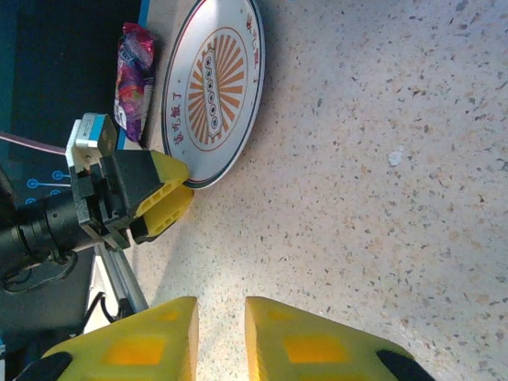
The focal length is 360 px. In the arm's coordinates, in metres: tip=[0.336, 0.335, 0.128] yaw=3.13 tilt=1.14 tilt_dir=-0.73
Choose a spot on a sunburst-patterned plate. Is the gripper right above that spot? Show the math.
Sunburst-patterned plate: at (217, 61)
Where the gripper would land: (452, 287)
Error right in the image ≈ -0.173 m
Error up in the image ≈ 0.185 m
Image right, in the arm's axes = (cos(yaw), sin(yaw)) = (cos(3.13), sin(3.13)) = (-1.000, 0.012)
Image up, in the arm's axes = (-sin(yaw), cos(yaw)) = (-0.012, -1.000)
Move = error right * image right + error up * image up = -0.173 * (-1.000, 0.012) + 0.185 * (-0.012, -1.000) = (0.171, -0.187) m
Goal = tip + move = (0.336, 0.335) + (0.171, -0.187) = (0.507, 0.148) m
Distance to move = sqrt(0.171^2 + (-0.187)^2) = 0.253 m
Lined up (within 0.02 m)? 0.253 >= 0.02, so no
